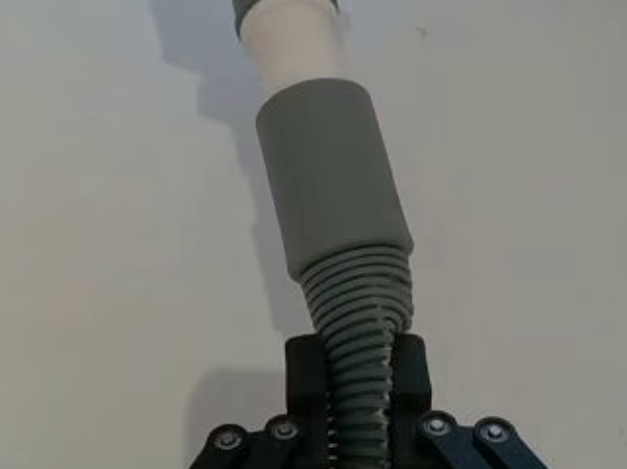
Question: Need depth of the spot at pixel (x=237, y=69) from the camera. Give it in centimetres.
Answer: 35.5 cm.

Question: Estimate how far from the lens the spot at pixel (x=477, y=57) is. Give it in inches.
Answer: 18.5 in.

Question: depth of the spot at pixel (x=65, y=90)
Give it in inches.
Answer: 12.5 in.

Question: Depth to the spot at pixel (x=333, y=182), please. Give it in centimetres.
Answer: 18.3 cm.

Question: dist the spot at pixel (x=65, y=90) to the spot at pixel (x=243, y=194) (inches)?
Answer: 3.4 in.

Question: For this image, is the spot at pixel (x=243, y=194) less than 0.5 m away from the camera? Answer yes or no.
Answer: Yes.

